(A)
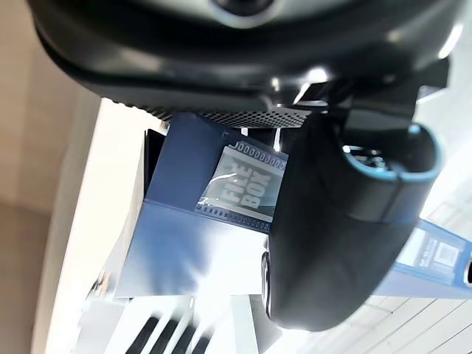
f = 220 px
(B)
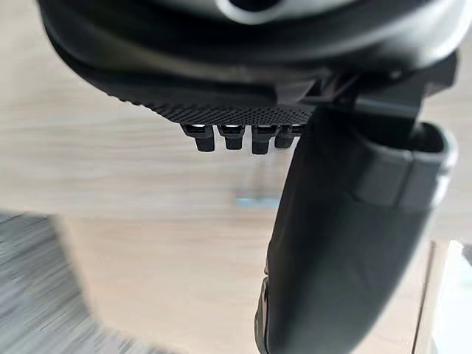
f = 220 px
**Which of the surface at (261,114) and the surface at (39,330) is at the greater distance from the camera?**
the surface at (39,330)

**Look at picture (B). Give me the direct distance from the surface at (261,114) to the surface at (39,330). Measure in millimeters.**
869 millimeters

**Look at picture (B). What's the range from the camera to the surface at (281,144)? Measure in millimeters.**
179 millimeters

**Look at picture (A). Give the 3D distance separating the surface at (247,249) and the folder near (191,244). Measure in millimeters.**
24 millimeters

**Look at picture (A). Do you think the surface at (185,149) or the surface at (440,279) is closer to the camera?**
the surface at (185,149)

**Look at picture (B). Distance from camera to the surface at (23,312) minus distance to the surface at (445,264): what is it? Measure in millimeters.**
274 millimeters

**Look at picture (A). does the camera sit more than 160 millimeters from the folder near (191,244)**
no

